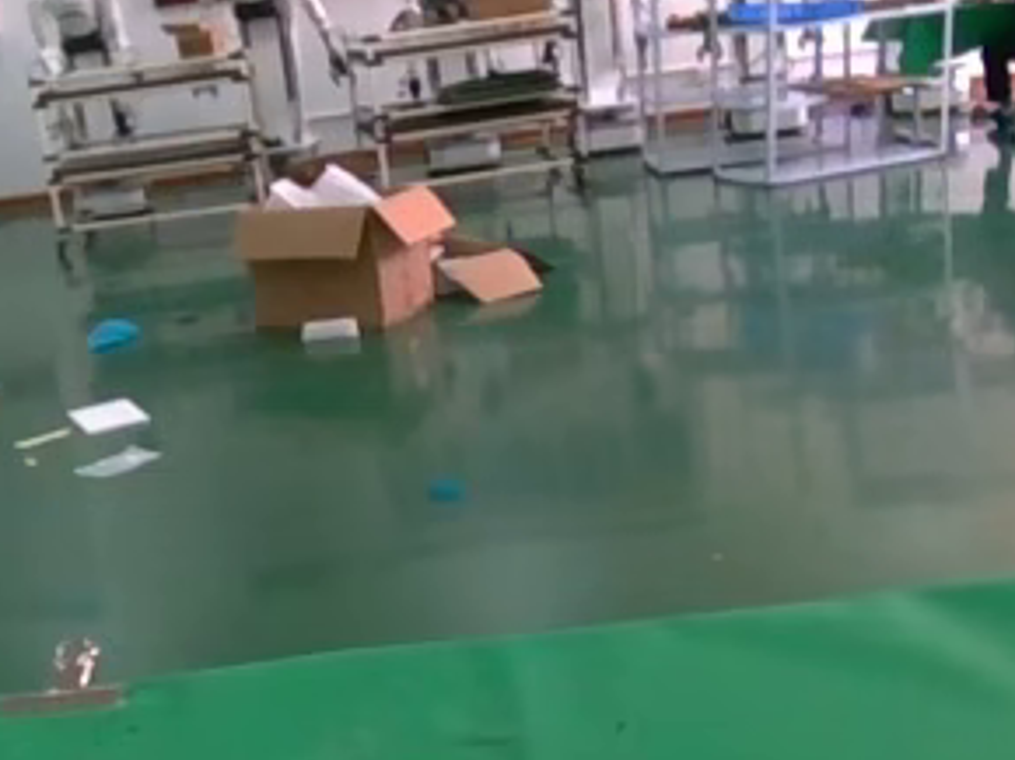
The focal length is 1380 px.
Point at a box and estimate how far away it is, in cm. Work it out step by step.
Location: (334, 260)
Opposite edges: (253, 276), (433, 253)
Size in the image = sqrt((433 - 253)^2 + (276 - 253)^2) = 181 px
True size ≈ 57.0 cm
Distance from the camera = focal length * true size / size in the image = 1380 * 57.0 / 181 = 434.6 cm
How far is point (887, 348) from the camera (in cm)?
371.1
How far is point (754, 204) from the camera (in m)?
5.450
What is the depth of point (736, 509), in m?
2.839
